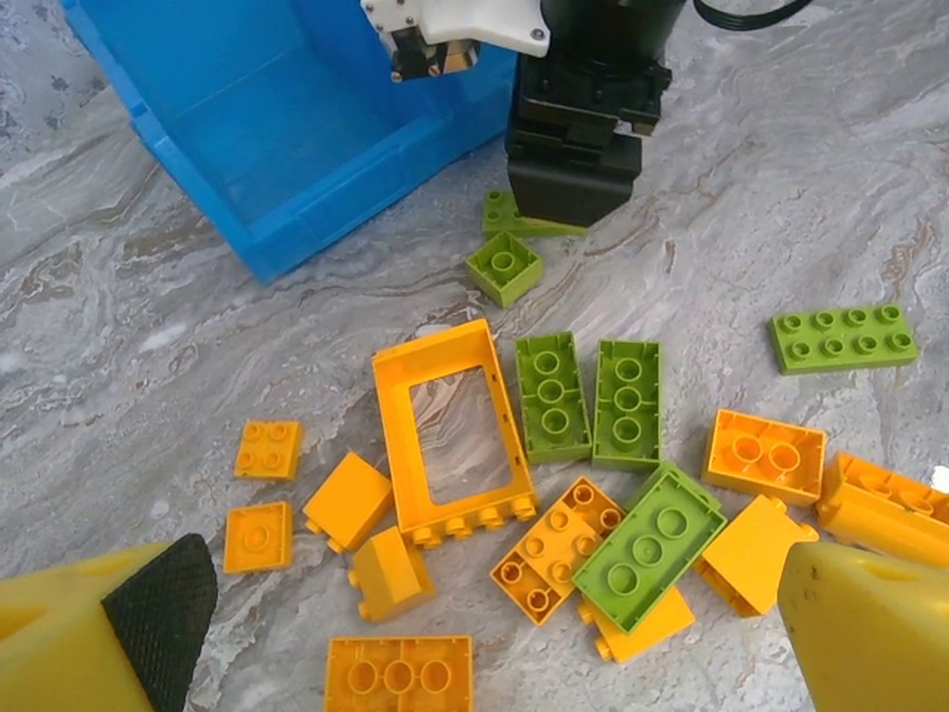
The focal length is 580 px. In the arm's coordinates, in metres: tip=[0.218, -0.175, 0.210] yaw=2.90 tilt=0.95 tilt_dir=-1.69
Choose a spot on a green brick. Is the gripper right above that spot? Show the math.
Green brick: pixel (673, 519)
Where the gripper would land: (564, 637)
Error right in the image ≈ 0.052 m
Error up in the image ≈ 0.045 m
Image right, in the arm's axes = (cos(yaw), sin(yaw)) = (cos(2.90), sin(2.90)) = (-0.971, 0.239)
Image up, in the arm's axes = (-sin(yaw), cos(yaw)) = (-0.239, -0.971)
Move = error right · image right + error up · image up = 0.052 · (-0.971, 0.239) + 0.045 · (-0.239, -0.971) = (-0.061, -0.031) m
Target = tip + move = (0.218, -0.175) + (-0.061, -0.031) = (0.157, -0.206) m
Length of the move = √((-0.061)² + (-0.031)²) = 0.068 m
Lined up (within 0.02 m)? 0.068 ≥ 0.02, so no
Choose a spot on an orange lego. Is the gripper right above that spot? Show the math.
Orange lego: pixel (463, 347)
Where the gripper would land: (564, 637)
Error right in the image ≈ -0.044 m
Error up in the image ≈ 0.141 m
Image right, in the arm's axes = (cos(yaw), sin(yaw)) = (cos(2.90), sin(2.90)) = (-0.971, 0.239)
Image up, in the arm's axes = (-sin(yaw), cos(yaw)) = (-0.239, -0.971)
Move = error right · image right + error up · image up = -0.044 · (-0.971, 0.239) + 0.141 · (-0.239, -0.971) = (0.009, -0.147) m
Target = tip + move = (0.218, -0.175) + (0.009, -0.147) = (0.227, -0.322) m
Length of the move = √(0.009² + (-0.147)²) = 0.147 m
Lined up (within 0.02 m)? 0.147 ≥ 0.02, so no
